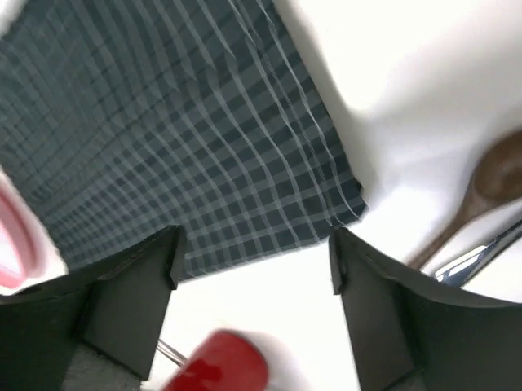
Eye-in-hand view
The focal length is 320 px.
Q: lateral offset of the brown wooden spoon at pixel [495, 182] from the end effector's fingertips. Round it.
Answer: 12 centimetres right
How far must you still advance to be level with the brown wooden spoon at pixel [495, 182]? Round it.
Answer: 3 centimetres
